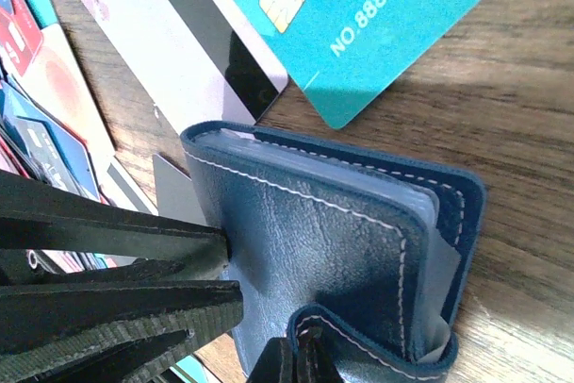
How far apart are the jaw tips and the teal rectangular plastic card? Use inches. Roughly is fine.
about 3 in
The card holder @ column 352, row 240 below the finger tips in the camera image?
no
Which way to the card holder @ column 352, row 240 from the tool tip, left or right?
right
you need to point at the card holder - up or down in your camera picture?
up
